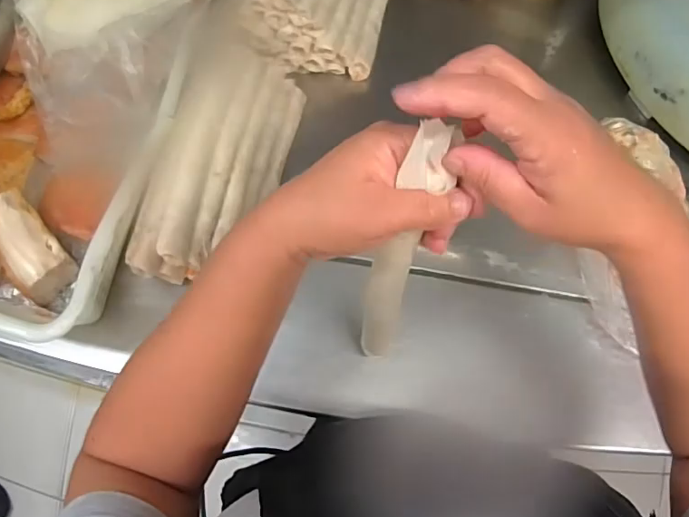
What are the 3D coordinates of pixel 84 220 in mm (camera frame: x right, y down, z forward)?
(-237, -36, 466)

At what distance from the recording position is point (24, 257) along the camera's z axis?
0.43 meters

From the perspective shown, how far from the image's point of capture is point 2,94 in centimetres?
46.8

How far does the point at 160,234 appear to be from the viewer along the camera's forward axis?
434 millimetres

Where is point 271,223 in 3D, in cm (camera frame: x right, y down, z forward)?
(-3.6, -1.7, 26.9)

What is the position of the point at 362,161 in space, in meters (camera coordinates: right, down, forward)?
(0.009, -0.047, 0.264)

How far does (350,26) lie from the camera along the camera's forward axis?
22.26 inches

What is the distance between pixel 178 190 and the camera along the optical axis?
0.45 m

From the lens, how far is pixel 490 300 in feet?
1.69

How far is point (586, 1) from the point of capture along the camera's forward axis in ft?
2.04

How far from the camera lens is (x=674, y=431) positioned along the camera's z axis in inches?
11.59

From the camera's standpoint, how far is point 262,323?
296 mm
